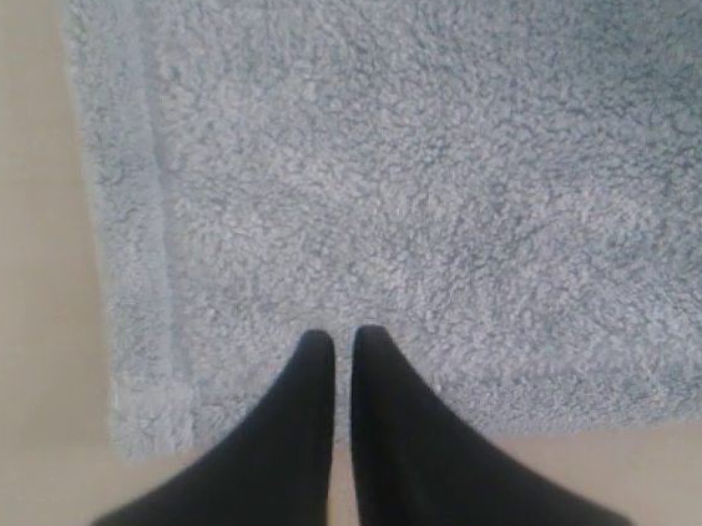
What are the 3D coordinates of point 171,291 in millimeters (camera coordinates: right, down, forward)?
(-47, 7, 160)

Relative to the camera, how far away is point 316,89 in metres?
0.149

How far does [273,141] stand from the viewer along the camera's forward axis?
0.495 feet

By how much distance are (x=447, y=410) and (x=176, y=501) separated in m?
0.040

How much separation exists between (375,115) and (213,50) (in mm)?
42

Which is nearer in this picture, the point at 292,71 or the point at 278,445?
the point at 278,445

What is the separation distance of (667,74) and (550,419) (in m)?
0.094

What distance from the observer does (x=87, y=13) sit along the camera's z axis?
0.472ft

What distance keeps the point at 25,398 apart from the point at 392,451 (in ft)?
0.448

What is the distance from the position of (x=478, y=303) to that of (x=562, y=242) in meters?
0.027

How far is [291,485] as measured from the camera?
0.065 m

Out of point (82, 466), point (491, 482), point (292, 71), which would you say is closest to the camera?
point (491, 482)

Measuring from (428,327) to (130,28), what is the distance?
0.344ft

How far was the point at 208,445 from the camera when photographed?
0.171 meters

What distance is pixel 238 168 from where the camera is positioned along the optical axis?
15.2cm

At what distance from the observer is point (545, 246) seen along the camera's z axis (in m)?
0.160

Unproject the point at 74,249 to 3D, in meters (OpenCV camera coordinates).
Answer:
(-0.071, -0.003, 0.158)

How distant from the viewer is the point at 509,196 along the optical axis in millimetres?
157

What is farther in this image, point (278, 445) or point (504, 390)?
point (504, 390)

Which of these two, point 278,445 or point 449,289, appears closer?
point 278,445

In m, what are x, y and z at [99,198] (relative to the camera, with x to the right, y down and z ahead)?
(-0.063, -0.016, 0.154)

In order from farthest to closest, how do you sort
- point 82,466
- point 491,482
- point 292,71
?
point 82,466, point 292,71, point 491,482

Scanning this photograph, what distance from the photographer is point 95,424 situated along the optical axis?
0.570 ft
